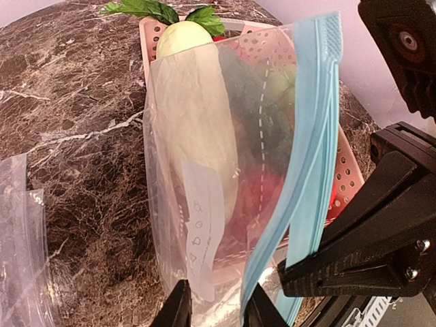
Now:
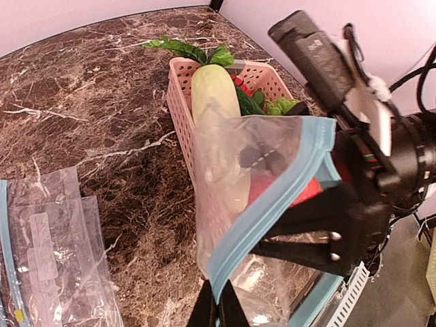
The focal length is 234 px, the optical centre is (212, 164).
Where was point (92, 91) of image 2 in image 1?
[61, 66]
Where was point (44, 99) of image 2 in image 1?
[10, 78]
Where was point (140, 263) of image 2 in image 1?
[87, 278]
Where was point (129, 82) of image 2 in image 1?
[104, 53]
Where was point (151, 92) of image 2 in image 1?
[127, 64]
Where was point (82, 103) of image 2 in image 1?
[46, 79]
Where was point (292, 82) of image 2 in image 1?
hidden
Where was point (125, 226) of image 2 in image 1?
[72, 229]
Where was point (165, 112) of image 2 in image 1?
[140, 85]
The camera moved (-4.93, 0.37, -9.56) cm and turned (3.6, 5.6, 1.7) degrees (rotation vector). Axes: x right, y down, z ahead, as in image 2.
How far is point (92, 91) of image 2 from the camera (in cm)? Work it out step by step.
In image 1: (61, 66)
Lens distortion: too large to triangulate
Estimated depth ≈ 36.0 cm
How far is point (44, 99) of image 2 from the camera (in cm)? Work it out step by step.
In image 1: (10, 78)
Lens distortion: too large to triangulate
Estimated depth ≈ 32.1 cm
